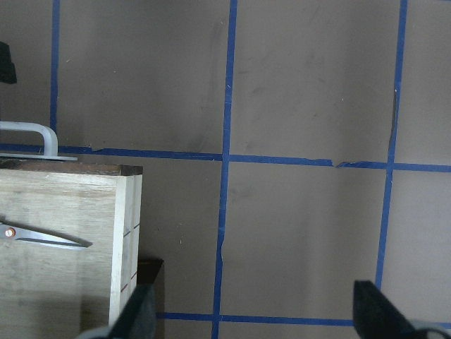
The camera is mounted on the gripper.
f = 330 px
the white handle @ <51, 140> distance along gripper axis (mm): 155
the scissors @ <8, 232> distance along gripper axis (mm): 173
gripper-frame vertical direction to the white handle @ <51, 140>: up
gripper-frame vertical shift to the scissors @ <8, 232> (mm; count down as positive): 25
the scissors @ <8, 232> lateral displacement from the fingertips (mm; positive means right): -240
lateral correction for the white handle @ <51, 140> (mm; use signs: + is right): -180
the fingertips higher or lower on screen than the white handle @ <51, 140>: lower
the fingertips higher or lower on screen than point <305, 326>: higher
